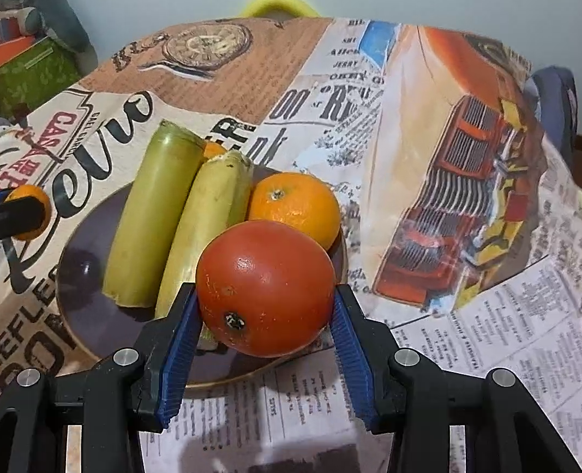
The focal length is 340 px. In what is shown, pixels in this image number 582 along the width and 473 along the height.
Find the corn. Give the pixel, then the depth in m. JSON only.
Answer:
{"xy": [203, 226], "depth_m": 0.172}

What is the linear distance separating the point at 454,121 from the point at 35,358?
399 mm

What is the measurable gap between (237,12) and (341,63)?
0.94 metres

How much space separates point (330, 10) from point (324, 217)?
3.693 ft

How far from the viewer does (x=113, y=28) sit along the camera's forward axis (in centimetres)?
110.3

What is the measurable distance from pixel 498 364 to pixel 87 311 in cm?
24.4

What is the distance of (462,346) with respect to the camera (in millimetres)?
167

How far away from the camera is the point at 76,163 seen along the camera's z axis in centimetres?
28.8

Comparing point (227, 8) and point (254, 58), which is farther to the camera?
point (227, 8)

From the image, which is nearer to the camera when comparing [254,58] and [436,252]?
[436,252]

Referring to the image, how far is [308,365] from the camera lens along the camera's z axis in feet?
0.56

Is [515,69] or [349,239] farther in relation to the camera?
[515,69]

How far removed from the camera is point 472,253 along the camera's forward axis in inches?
8.00

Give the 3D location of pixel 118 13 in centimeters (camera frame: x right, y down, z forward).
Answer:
(-71.2, -92.8, 104.8)

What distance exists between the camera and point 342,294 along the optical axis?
11.0cm

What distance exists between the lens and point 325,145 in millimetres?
292

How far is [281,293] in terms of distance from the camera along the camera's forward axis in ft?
0.32

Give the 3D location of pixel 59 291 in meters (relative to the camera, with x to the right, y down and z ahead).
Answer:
(-0.145, 0.038, 0.175)
